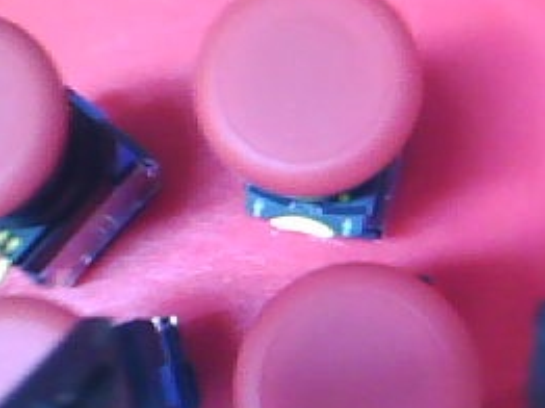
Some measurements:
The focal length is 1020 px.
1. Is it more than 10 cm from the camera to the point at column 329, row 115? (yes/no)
Yes.
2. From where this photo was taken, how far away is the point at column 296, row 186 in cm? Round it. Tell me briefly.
Roughly 17 cm from the viewpoint.
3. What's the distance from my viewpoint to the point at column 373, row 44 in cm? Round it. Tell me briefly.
I'd say 17 cm.
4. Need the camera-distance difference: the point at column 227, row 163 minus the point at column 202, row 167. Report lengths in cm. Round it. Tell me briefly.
-8 cm.
